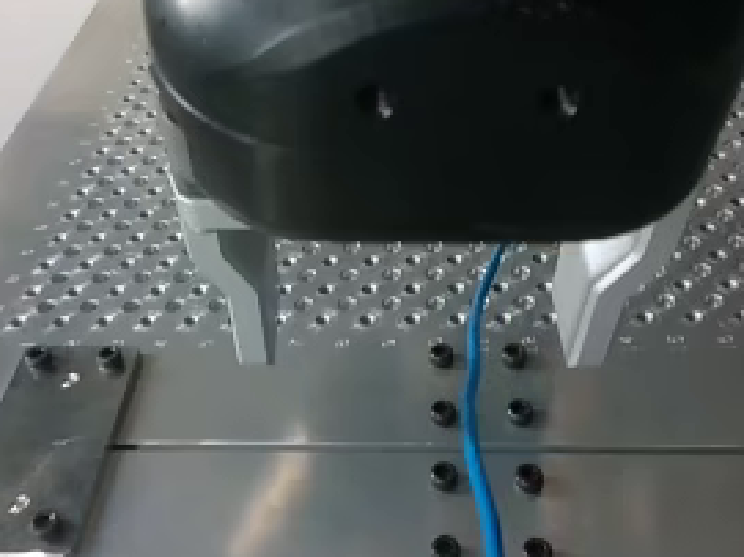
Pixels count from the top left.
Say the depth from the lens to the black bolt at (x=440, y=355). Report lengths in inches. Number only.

13.6

